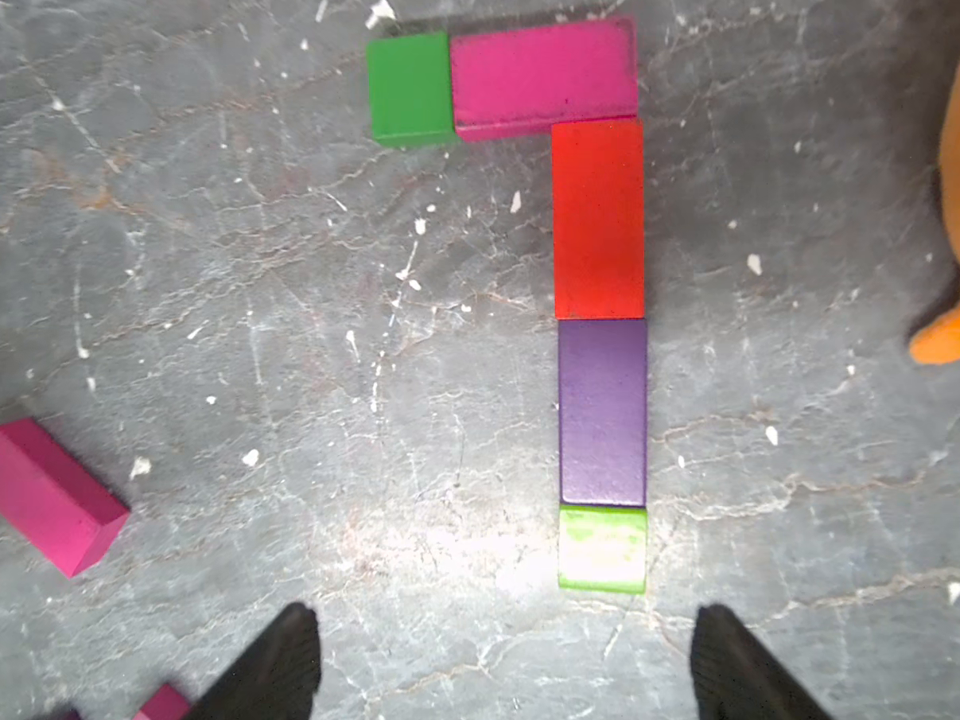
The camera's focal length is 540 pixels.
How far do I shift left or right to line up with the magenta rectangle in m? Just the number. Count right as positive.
0.007

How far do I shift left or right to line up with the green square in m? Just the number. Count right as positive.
-0.038

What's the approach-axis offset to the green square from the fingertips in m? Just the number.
0.131

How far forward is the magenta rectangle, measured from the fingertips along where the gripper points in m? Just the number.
0.126

